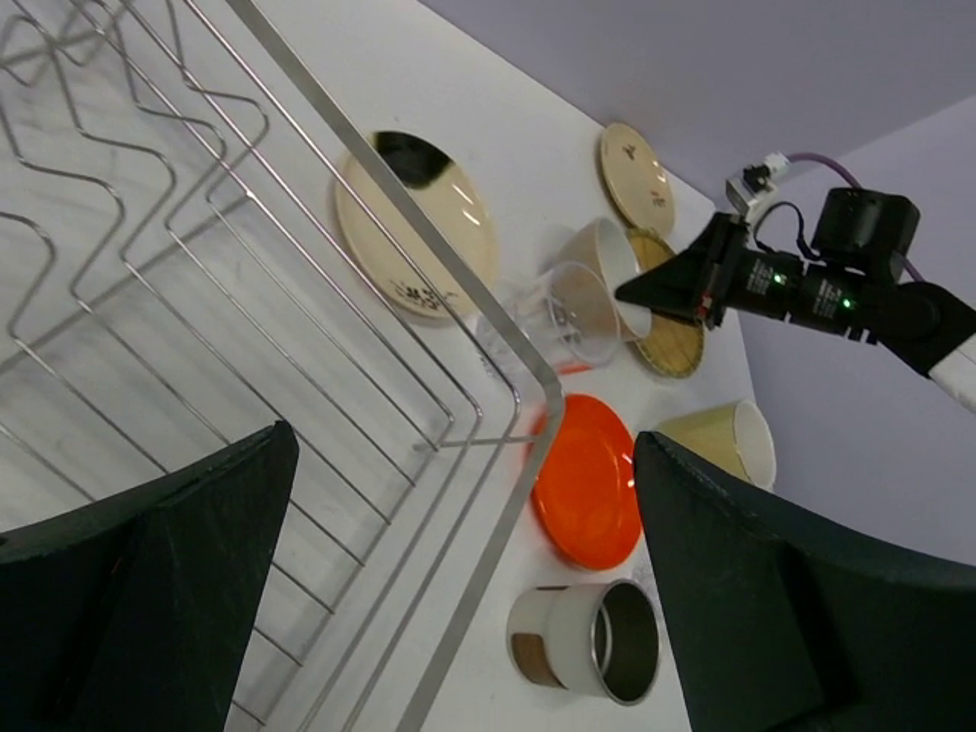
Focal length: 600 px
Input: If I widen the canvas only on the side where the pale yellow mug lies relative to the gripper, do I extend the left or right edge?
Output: Right
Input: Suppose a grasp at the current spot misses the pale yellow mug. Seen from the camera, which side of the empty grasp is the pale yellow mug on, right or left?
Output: Right
